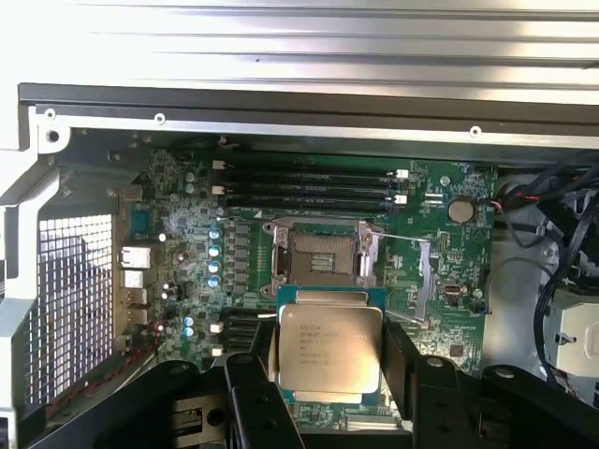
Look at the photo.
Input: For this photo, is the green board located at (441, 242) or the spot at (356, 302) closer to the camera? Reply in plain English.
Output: The spot at (356, 302) is nearer.
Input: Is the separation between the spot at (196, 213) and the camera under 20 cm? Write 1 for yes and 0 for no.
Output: 0
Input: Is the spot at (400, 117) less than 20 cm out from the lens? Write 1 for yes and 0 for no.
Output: 1
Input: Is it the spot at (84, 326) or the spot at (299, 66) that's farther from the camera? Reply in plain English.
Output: The spot at (84, 326) is farther.
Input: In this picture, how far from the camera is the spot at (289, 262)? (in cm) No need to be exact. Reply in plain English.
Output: It's roughly 32 cm from the lens.
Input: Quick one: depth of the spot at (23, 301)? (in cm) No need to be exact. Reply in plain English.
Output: That's 19 cm.
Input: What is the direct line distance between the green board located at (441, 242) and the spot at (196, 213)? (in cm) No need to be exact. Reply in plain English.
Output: About 21 cm.
